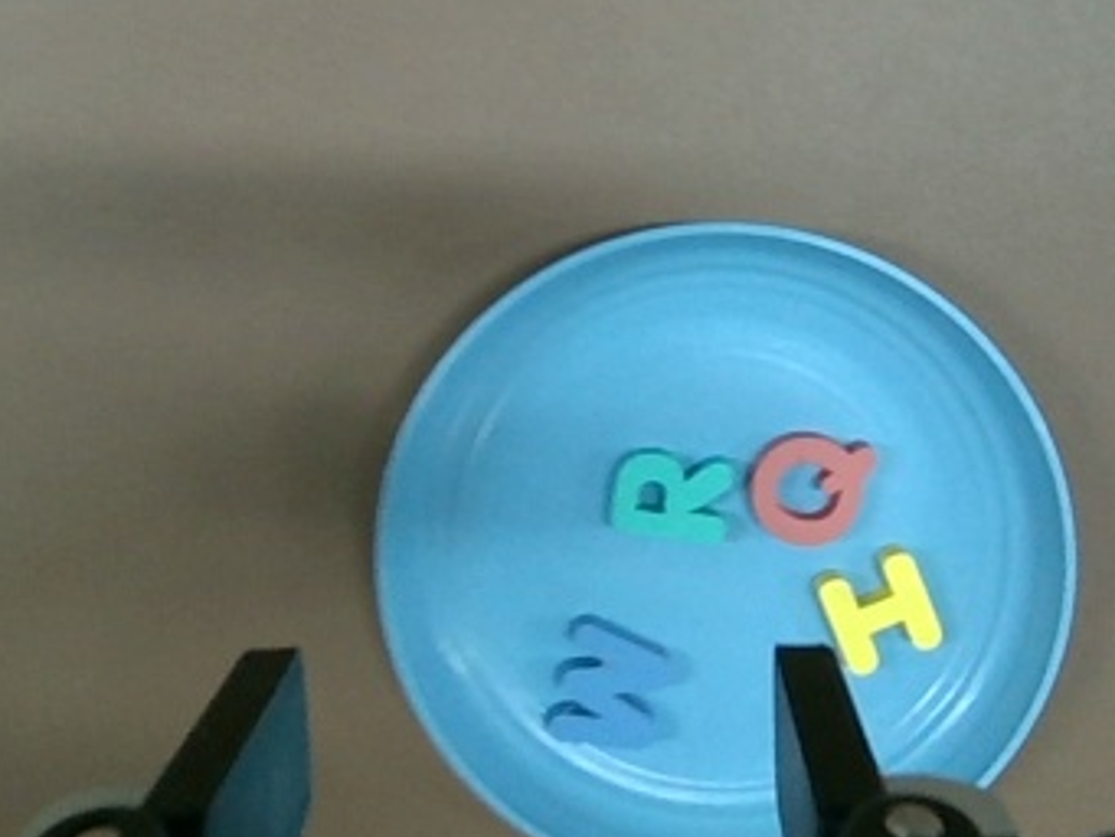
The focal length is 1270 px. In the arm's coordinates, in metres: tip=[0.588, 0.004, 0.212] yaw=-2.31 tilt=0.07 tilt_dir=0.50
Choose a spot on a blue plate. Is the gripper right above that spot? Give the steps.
Blue plate: at (720, 443)
Going straight down, the gripper lands at: (627, 372)
Offset right in the picture ≈ 0.027 m
Offset up in the picture ≈ -0.021 m
Picture right, in the arm's axes = (cos(yaw), sin(yaw)) = (cos(-2.31), sin(-2.31)) = (-0.674, -0.739)
Picture up, in the arm's axes = (-sin(yaw), cos(yaw)) = (0.739, -0.674)
Move = offset right · picture right + offset up · picture up = 0.027 · (-0.674, -0.739) + (-0.021) · (0.739, -0.674) = (-0.034, -0.006) m
New position = tip + move = (0.588, 0.004) + (-0.034, -0.006) = (0.554, -0.002) m
Length of the move = √((-0.034)² + (-0.006)²) = 0.035 m
Lined up (within 0.02 m)? 0.035 ≥ 0.02, so no
